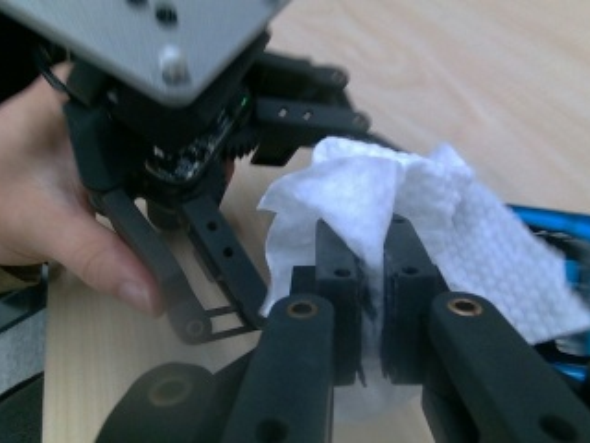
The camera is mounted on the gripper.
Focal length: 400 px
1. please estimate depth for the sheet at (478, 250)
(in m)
approx. 0.099 meters
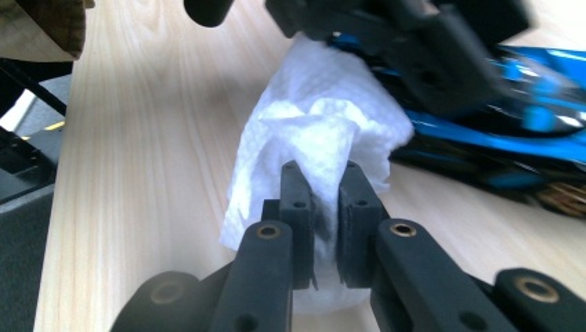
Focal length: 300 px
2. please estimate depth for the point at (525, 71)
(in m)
approx. 0.118 meters
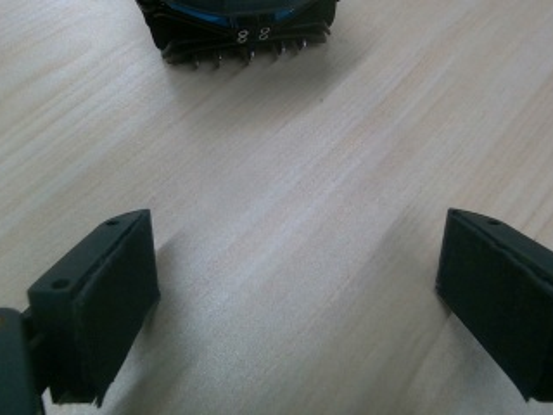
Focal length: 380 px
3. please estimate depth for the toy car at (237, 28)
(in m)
approx. 0.124 meters
